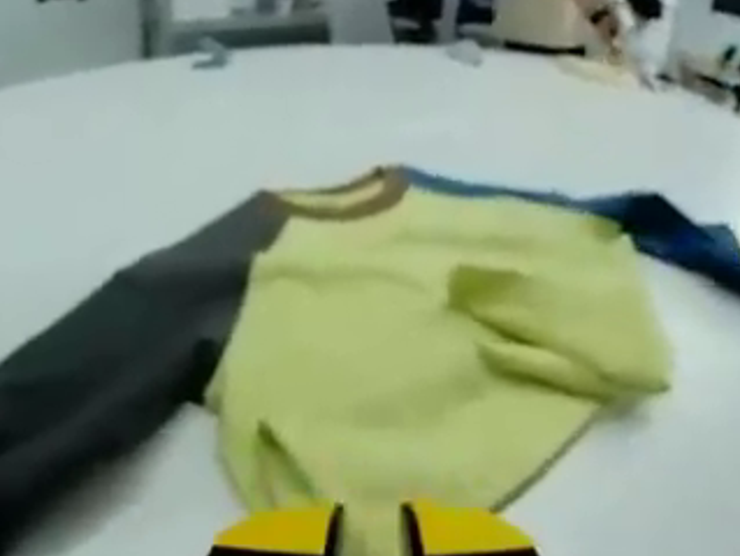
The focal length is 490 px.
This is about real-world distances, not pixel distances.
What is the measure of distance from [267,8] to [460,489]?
2.44 meters

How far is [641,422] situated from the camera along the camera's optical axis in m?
0.24

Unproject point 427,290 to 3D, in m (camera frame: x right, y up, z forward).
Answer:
(0.036, -0.008, 0.308)

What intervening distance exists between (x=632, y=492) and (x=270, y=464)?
0.17 meters

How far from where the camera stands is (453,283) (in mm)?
296

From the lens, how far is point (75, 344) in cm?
23.6

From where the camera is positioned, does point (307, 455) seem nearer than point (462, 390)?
Yes

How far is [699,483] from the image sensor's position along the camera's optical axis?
201 millimetres

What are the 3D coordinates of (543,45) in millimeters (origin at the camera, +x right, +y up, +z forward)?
(574, 773, 1434)

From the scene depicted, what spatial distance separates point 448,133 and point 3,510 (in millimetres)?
583

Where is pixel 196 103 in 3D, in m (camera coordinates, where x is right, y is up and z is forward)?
(-0.239, 0.241, 0.620)

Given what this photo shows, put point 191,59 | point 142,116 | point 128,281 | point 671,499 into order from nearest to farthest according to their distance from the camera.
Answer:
1. point 671,499
2. point 128,281
3. point 142,116
4. point 191,59

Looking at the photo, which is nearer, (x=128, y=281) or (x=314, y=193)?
(x=128, y=281)

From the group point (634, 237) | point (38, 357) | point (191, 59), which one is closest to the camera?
point (38, 357)

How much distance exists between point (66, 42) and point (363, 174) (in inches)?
94.47

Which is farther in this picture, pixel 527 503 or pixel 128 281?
pixel 128 281

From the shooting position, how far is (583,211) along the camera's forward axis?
1.319 feet

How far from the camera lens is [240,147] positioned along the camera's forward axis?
493 millimetres

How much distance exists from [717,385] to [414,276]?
22.1 centimetres

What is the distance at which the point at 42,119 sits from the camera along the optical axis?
21.97 inches

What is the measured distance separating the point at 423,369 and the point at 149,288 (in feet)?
0.55

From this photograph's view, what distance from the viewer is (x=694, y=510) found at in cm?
18.8

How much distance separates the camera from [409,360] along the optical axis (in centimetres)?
25.8
